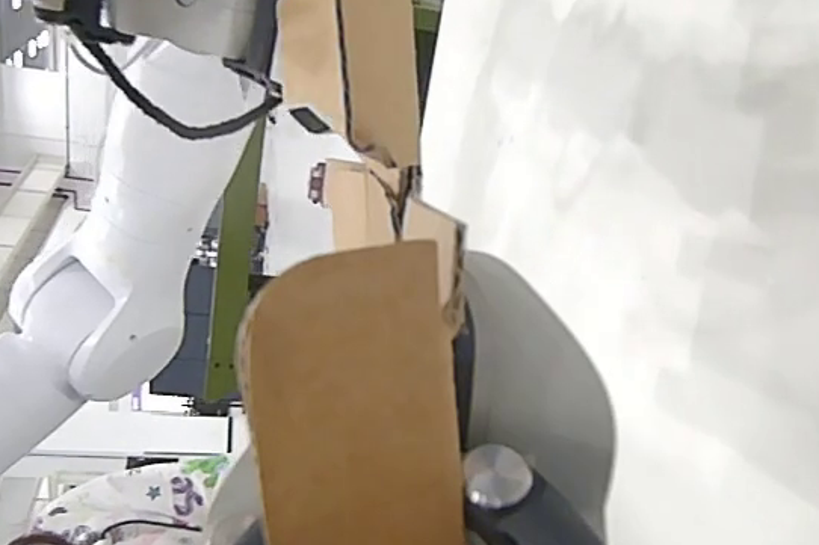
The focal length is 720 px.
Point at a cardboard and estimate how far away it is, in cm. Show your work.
Position in the image: (349, 357)
Opposite edges: (264, 524), (461, 506)
Apparent span = sqrt((461 - 264)^2 + (524 - 506)^2) = 198 px
True span ≈ 2.3 cm
Depth = focal length * true span / apparent span = 720 * 2.3 / 198 = 8.4 cm
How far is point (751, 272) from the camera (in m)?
0.265
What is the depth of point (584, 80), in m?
0.394
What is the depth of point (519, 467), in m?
0.090
